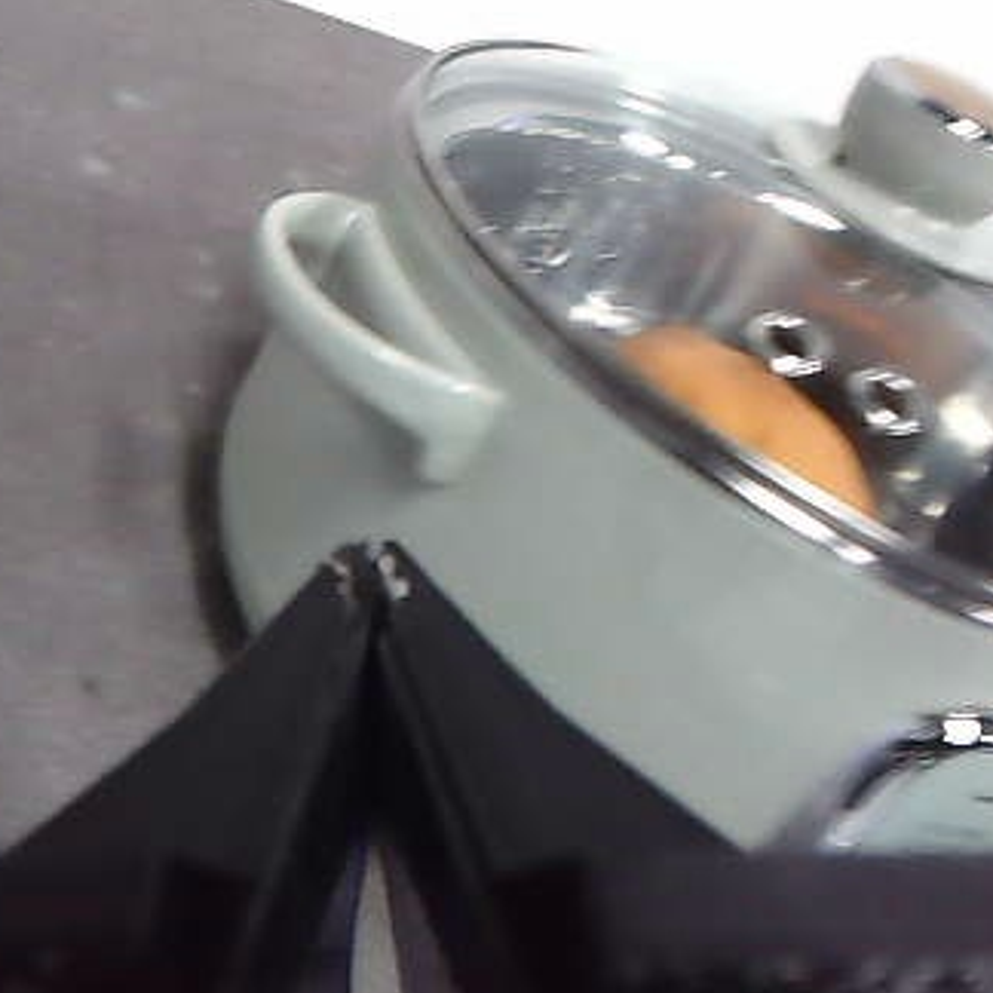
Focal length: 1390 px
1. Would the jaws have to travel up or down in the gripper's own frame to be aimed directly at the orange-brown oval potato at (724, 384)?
down
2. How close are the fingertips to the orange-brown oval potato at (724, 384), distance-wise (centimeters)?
roughly 26.0 cm
